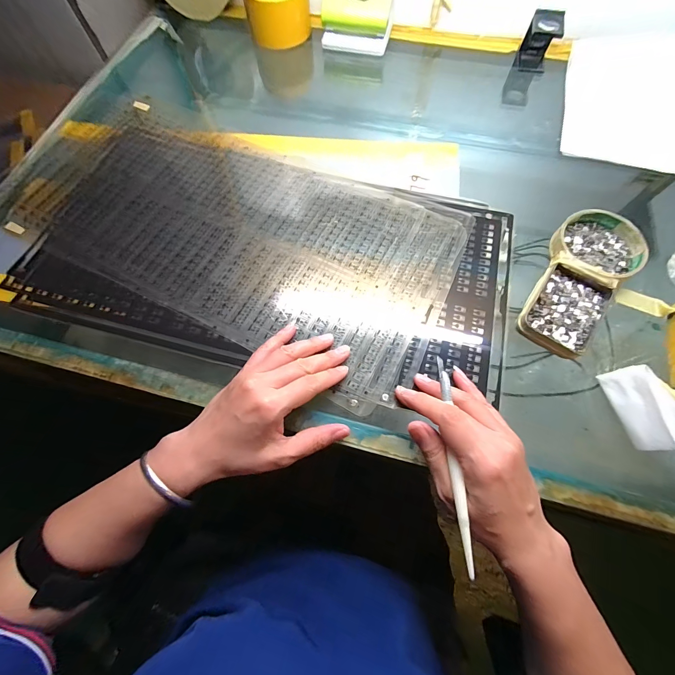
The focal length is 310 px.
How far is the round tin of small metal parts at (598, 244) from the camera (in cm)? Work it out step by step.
Opposite edges: (554, 233), (647, 261)
Real span ≈ 10.2 cm
Span in pixels = √((647 − 554)² + (261 − 233)²) = 97 px
Depth = focal length × real span ÷ span in pixels = 310 × 10.2 ÷ 97 = 32.6 cm
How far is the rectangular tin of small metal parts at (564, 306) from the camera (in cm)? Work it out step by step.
Opposite edges: (580, 277), (543, 348)
Real span ≈ 7.9 cm
Span in pixels = √((580 − 543)² + (348 − 277)²) = 80 px
Depth = focal length × real span ÷ span in pixels = 310 × 7.9 ÷ 80 = 30.6 cm
